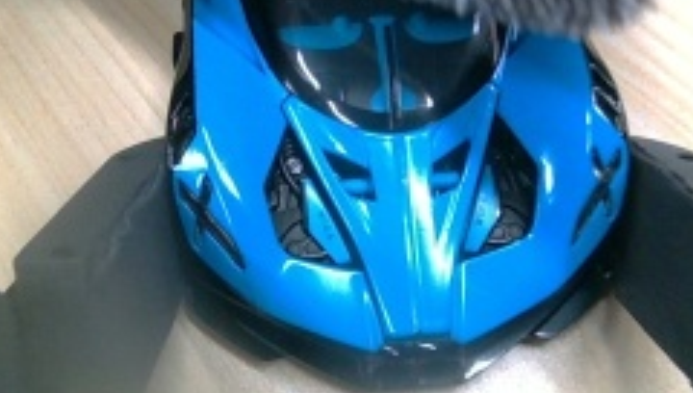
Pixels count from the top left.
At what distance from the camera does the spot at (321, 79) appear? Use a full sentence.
The z-distance from the camera to the spot at (321, 79) is 3in.
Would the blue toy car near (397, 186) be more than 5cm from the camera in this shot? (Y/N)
Y
